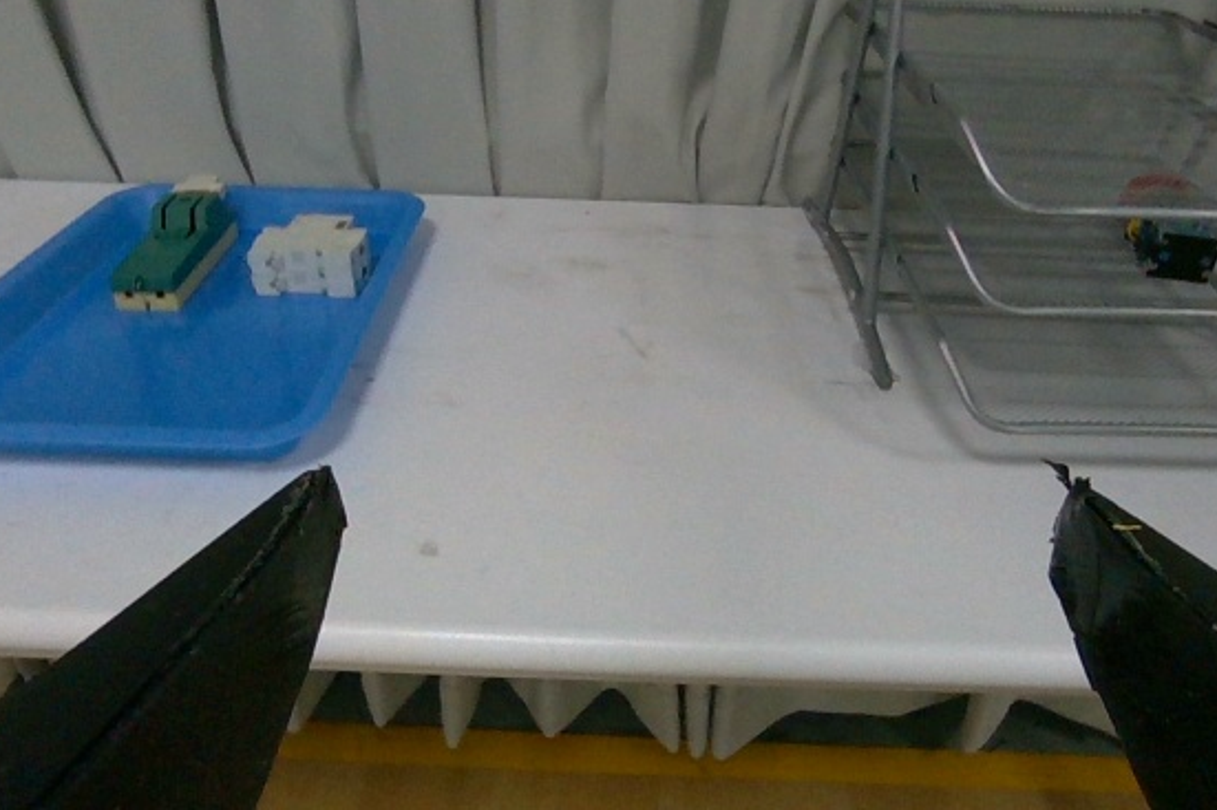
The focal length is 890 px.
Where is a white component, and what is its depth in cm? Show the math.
Position in the image: (310, 257)
Edges: (248, 257), (369, 257)
Apparent size = 369 - 248 = 121 px
True size ~ 8.4 cm
Distance from the camera = focal length * true size / apparent size = 890 * 8.4 / 121 = 61.8 cm
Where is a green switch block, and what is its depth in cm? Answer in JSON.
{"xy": [173, 243], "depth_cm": 64.2}
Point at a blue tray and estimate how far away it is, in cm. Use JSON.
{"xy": [146, 334], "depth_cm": 59.5}
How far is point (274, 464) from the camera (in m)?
0.484
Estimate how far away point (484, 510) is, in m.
0.463
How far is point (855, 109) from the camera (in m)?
0.693
